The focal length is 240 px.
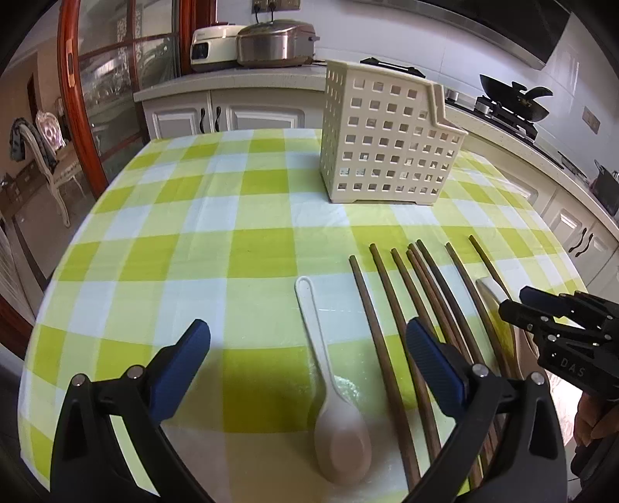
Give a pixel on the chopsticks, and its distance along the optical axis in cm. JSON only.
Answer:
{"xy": [381, 349], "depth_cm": 15.0}

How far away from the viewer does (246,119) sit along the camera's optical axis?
625 millimetres

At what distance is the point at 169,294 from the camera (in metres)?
0.17

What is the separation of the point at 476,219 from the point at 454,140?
0.12 meters

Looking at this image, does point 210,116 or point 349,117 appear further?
point 210,116

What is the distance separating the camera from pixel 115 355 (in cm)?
12.5

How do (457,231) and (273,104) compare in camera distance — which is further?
(273,104)

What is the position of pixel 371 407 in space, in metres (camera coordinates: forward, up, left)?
(0.124, -0.096, -0.040)

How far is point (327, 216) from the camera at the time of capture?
239mm

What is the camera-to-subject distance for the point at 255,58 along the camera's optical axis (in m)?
0.61

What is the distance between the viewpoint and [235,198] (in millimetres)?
252

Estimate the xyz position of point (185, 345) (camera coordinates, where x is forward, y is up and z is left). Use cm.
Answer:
(8.7, -3.9, 5.3)

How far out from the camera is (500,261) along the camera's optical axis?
21.6 centimetres

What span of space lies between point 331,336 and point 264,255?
0.288 ft

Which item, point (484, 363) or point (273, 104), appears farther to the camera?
point (273, 104)

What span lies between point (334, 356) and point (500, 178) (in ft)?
1.76

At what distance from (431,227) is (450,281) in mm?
74

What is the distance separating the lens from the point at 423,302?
0.18 meters
